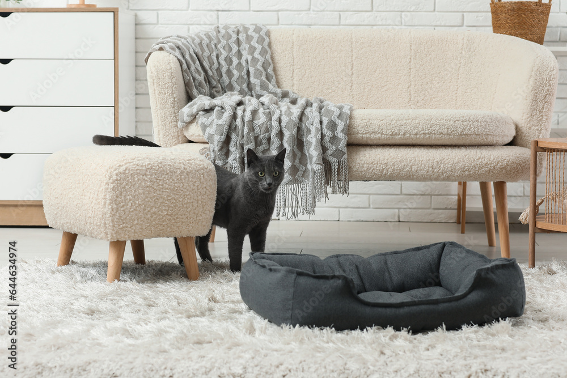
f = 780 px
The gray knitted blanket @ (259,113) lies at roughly 2.403 metres from the camera.
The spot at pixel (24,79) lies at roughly 2.910 metres from the camera.
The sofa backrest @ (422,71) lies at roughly 2.874 metres from the camera.
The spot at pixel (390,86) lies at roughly 2.884 metres from the camera.
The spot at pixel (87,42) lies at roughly 2.901 metres from the camera.
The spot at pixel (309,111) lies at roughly 2.420 metres from the camera.
